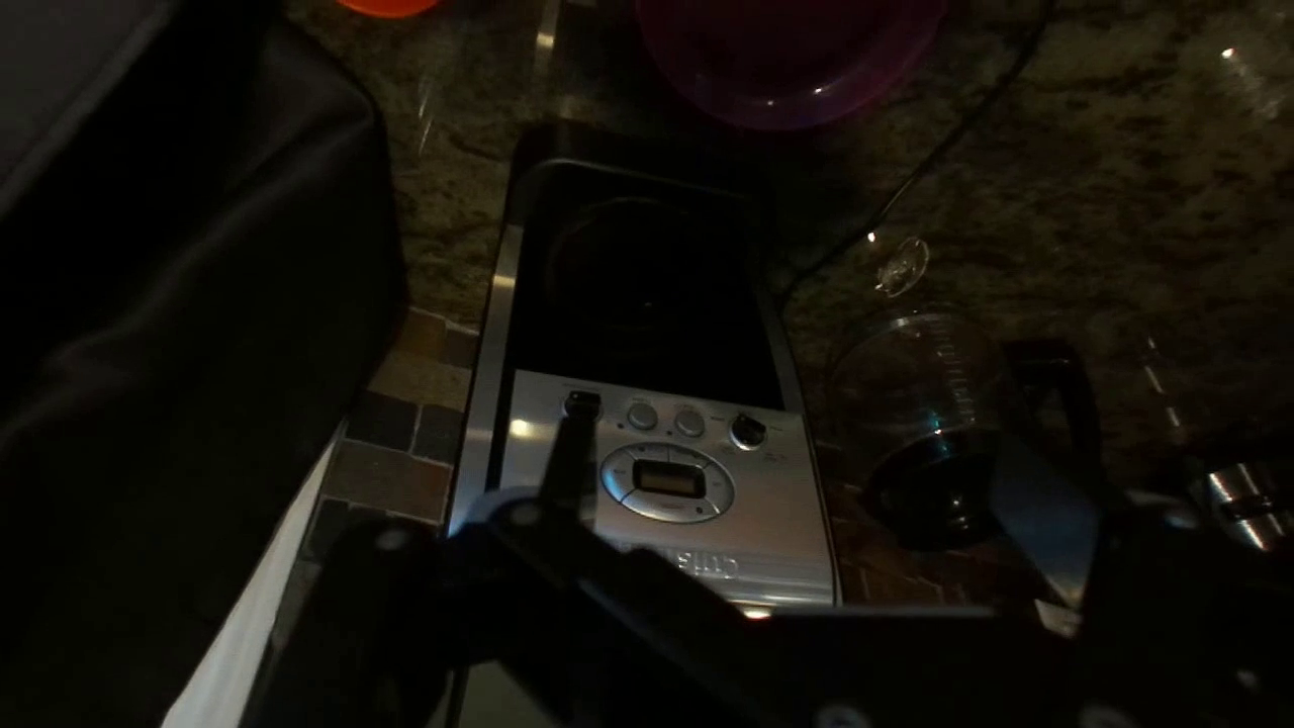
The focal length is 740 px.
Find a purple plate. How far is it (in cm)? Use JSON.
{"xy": [794, 71], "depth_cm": 49.3}
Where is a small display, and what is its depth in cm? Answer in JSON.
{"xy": [668, 478], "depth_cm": 34.6}
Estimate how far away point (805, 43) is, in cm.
47.9
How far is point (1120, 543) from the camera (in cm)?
10.7
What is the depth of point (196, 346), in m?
0.42
